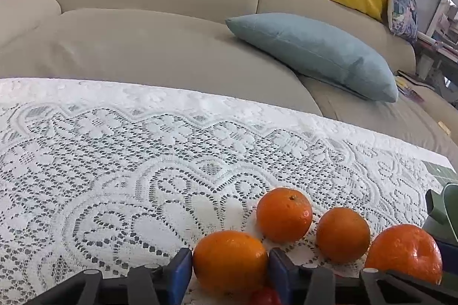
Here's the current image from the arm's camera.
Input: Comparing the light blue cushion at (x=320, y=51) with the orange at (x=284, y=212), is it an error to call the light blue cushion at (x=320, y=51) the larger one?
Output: No
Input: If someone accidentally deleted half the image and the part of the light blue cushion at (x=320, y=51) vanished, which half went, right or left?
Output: Right
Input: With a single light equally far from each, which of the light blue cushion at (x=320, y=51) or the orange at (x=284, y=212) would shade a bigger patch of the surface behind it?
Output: The light blue cushion
